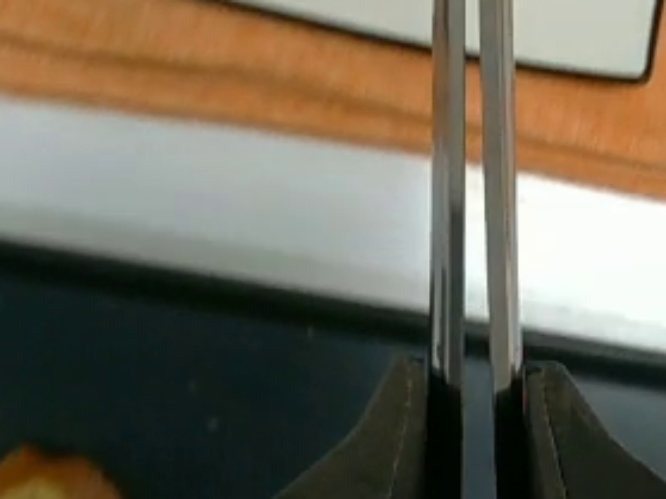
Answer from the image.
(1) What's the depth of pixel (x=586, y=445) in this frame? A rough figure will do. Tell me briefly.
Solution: Pixel (x=586, y=445) appears at a camera distance of 0.10 m.
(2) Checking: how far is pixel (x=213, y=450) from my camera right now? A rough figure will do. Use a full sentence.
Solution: From where the picture was taken, pixel (x=213, y=450) is about 0.37 m away.
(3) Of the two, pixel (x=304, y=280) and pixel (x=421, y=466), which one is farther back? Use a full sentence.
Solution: Of the two, pixel (x=304, y=280) and pixel (x=421, y=466), the farther is pixel (x=304, y=280).
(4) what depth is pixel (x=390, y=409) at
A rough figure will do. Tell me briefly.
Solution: By my estimate, pixel (x=390, y=409) is 0.12 m from the camera.
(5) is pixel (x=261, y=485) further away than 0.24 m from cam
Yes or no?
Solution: yes
